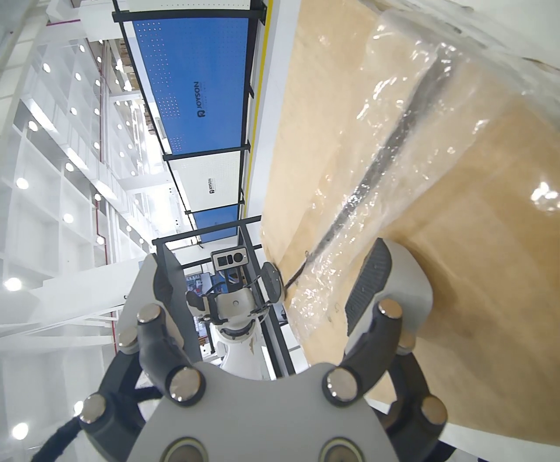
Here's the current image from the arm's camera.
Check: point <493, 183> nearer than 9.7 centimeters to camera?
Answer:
Yes
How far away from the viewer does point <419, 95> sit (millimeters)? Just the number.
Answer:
74
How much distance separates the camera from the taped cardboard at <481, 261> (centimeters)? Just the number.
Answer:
6.9
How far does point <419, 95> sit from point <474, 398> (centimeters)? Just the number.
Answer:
12.5
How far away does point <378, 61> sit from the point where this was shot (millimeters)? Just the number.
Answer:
84
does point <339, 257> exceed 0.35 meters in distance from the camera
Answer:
No
